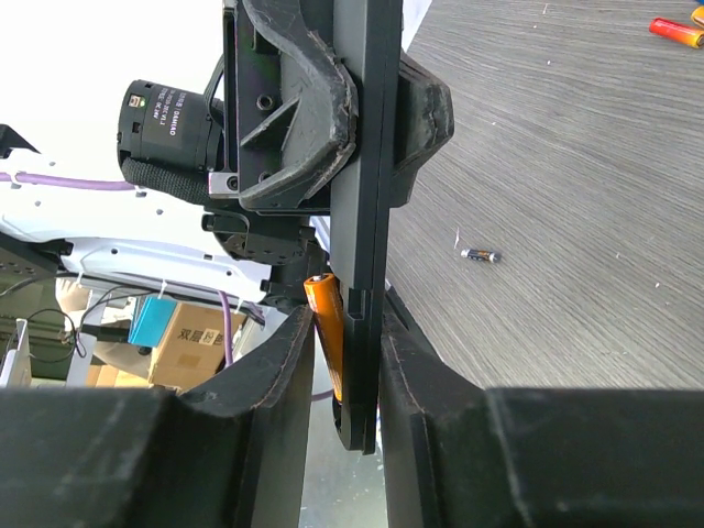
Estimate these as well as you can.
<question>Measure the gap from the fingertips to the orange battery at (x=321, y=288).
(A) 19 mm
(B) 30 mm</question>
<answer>A</answer>
